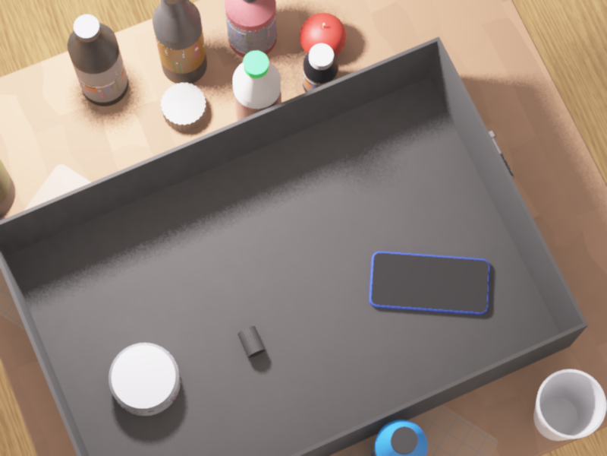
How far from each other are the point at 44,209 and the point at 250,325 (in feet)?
0.957

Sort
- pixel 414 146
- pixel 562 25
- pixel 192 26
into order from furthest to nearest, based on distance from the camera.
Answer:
pixel 562 25, pixel 414 146, pixel 192 26

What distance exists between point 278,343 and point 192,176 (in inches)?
9.61

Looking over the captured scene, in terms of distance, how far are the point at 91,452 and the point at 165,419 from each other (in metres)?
0.097

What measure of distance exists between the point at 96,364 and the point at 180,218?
0.699 feet

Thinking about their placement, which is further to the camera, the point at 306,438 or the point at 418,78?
the point at 418,78

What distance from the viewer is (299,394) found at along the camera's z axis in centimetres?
182.0

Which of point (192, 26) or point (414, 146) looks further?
point (414, 146)

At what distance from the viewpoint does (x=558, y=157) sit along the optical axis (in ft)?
6.279

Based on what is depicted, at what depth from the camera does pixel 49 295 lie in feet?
6.080

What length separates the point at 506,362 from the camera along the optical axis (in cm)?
171.4

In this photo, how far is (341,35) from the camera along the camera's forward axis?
1.911 metres

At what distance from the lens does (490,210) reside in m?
1.889

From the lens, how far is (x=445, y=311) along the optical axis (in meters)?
1.844

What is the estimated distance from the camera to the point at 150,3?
113.19 inches

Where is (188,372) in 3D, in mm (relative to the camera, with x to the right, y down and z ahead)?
(-142, 178, 1826)

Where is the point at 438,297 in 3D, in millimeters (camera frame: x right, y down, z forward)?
(168, 87, 1848)
